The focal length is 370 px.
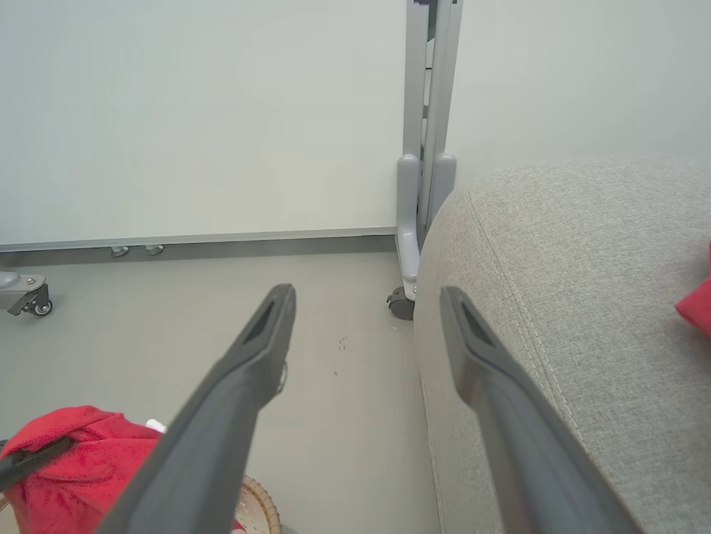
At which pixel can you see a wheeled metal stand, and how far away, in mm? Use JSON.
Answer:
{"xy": [424, 185], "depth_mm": 703}

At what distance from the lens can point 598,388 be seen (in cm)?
19.3

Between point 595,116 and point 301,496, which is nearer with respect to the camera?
point 301,496

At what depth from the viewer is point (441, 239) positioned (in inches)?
15.28

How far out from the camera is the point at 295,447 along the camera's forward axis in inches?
19.92

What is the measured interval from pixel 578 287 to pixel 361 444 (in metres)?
0.378

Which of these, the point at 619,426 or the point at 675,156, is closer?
the point at 619,426

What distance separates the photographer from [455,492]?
280 millimetres

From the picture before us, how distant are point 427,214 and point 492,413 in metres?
0.688

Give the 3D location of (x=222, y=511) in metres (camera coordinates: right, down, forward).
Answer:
(-0.023, 0.042, 0.062)

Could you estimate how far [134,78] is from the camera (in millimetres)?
580

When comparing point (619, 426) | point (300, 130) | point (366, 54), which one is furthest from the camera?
point (300, 130)

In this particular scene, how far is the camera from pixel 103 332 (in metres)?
0.686

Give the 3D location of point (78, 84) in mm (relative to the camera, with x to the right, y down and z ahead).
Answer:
(-459, -304, 582)

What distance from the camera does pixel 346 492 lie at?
45.9 centimetres

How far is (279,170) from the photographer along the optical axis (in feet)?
2.253

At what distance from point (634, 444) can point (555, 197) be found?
212 millimetres

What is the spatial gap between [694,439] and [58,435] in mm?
329
